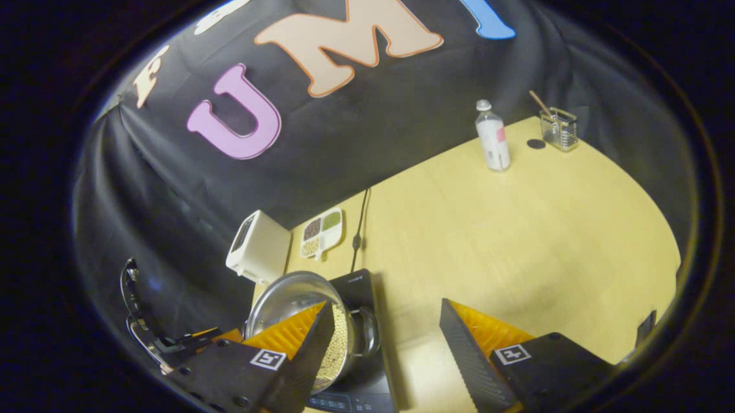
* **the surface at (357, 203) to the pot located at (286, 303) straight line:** 15.1 in
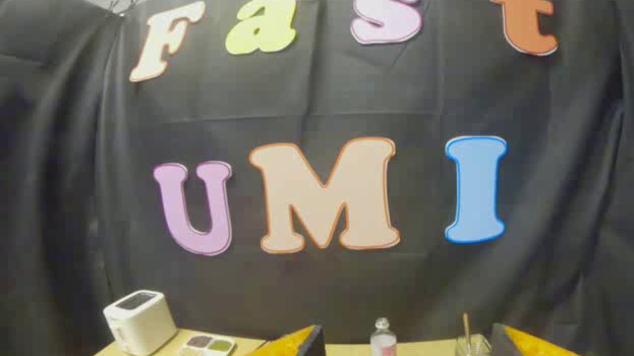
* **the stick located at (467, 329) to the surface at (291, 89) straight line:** 32.8 in
